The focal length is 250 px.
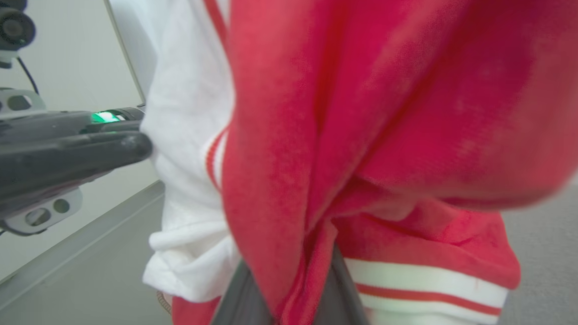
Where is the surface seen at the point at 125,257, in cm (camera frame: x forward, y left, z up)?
(74.3, 51.1, -29.7)

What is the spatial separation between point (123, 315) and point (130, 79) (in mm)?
705

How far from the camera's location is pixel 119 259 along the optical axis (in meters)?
0.738

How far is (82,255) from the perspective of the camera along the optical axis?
785 millimetres

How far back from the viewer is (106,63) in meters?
0.756

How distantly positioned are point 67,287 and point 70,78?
1.973ft

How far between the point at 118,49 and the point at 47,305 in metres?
0.768

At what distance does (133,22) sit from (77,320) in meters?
0.875

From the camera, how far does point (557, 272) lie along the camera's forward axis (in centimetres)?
25.3

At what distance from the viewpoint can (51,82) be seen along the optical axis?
655 mm

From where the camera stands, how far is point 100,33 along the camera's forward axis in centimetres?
73.1

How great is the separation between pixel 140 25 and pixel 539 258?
1.098 metres

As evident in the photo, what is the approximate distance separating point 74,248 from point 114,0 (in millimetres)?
793

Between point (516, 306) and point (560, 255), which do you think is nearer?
point (516, 306)

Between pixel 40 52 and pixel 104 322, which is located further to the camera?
pixel 40 52

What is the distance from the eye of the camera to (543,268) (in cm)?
26.6

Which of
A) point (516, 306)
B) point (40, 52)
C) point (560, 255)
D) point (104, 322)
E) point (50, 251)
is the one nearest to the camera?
point (516, 306)

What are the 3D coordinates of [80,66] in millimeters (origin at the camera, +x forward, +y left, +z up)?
(705, 600, 277)

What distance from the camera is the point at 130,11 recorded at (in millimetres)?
776

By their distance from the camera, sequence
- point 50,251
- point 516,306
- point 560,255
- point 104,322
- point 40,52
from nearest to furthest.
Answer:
point 516,306
point 560,255
point 104,322
point 40,52
point 50,251

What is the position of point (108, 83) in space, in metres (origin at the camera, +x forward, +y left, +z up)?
(0.769, 0.561, 0.246)

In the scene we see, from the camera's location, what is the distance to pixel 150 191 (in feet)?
3.050
